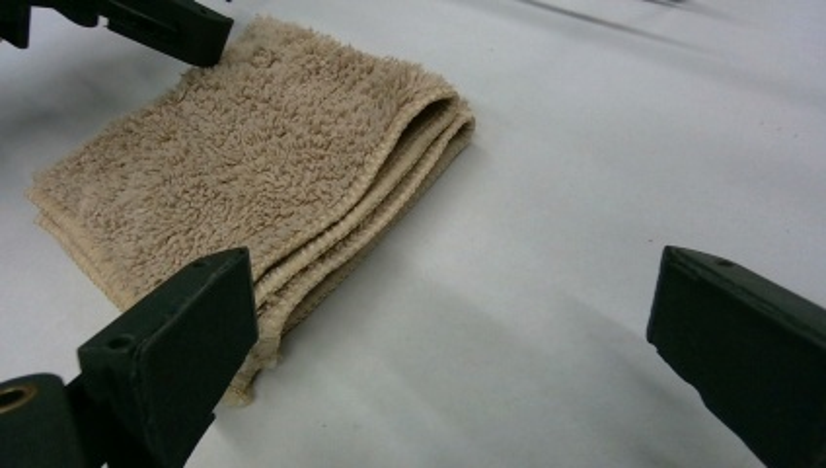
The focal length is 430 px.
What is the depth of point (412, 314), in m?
0.129
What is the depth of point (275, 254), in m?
0.124
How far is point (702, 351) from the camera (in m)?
0.075
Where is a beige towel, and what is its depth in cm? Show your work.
Pixel: (277, 160)
Edge pixels: (124, 309), (345, 48)
Size in pixels = sqrt((345 - 124)^2 + (309 - 48)^2) = 342 px
Physical size: about 12.2 cm
Distance from the camera = focal length * physical size / size in pixels = 430 * 12.2 / 342 = 15.3 cm
